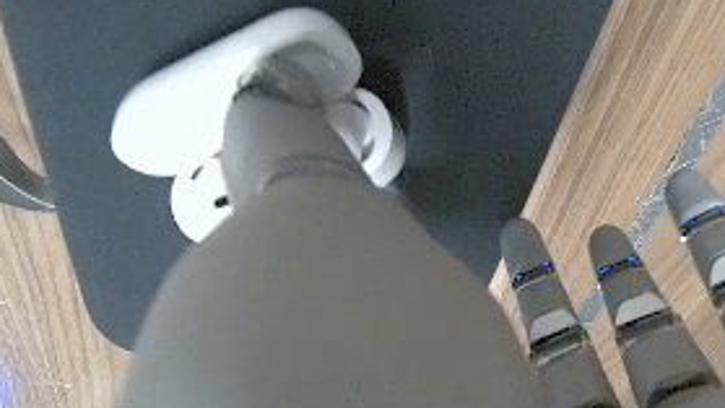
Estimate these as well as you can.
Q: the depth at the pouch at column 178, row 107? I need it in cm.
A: 15.5 centimetres
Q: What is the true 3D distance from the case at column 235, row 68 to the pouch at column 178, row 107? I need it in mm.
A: 18 millimetres
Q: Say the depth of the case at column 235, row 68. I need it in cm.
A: 14.7 centimetres
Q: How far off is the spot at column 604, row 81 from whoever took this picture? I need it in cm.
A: 25.6 centimetres
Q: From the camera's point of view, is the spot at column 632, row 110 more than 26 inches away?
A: no
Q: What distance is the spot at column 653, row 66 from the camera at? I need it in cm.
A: 25.4 centimetres
